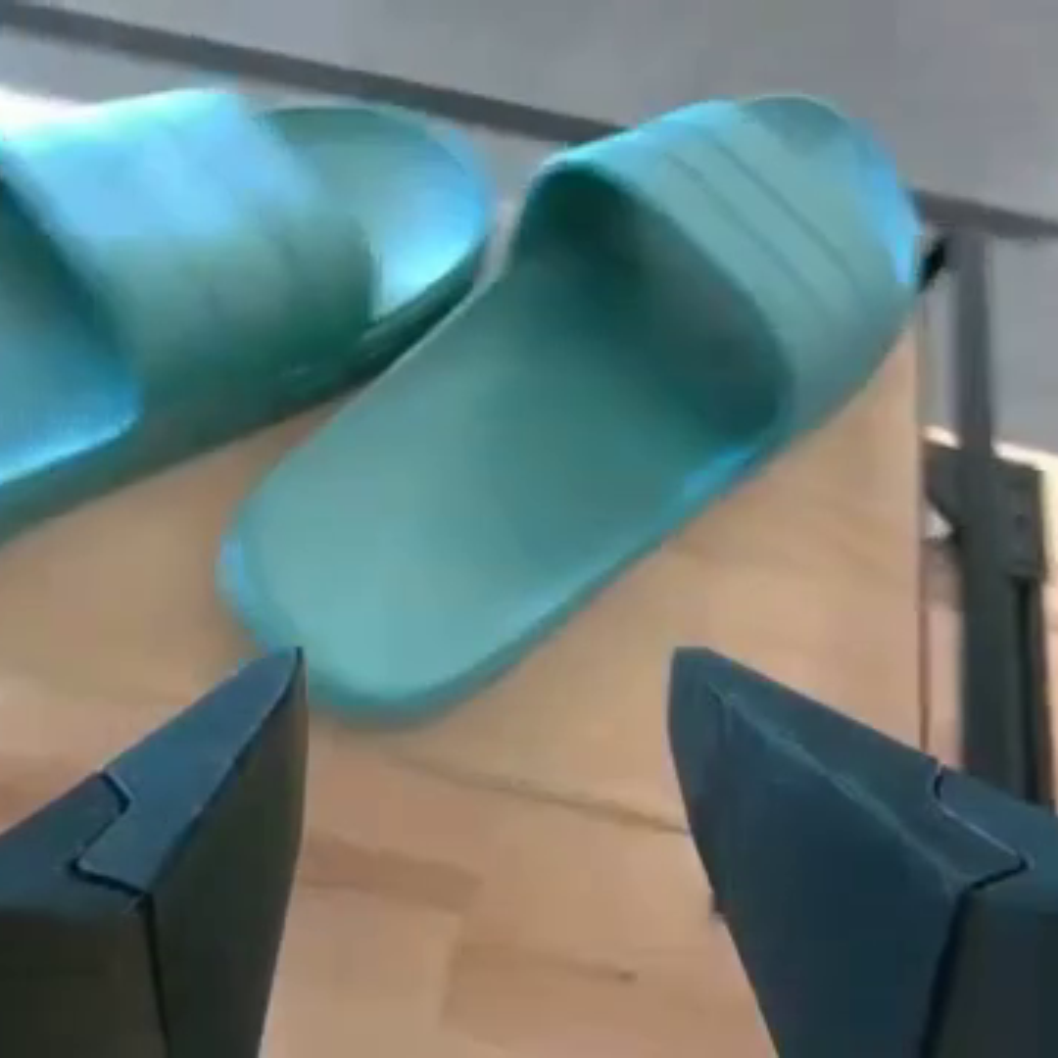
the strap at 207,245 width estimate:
9.6 cm
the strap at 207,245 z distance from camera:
25.7 cm
